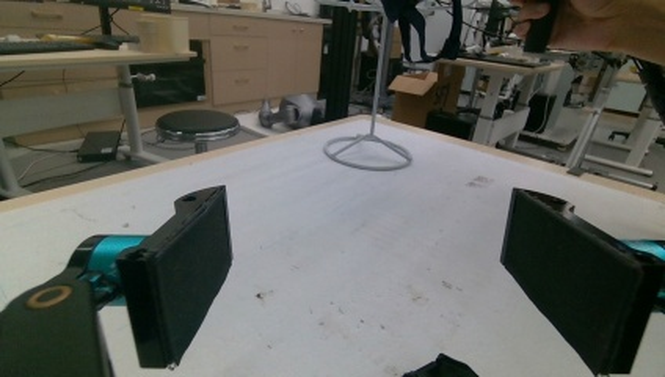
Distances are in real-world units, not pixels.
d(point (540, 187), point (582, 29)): 20.6cm.
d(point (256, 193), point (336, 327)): 20.1cm.
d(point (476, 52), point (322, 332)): 230.5cm.
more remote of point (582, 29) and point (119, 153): Point (119, 153).
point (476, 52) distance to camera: 212.1cm.
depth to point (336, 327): 22.6cm.
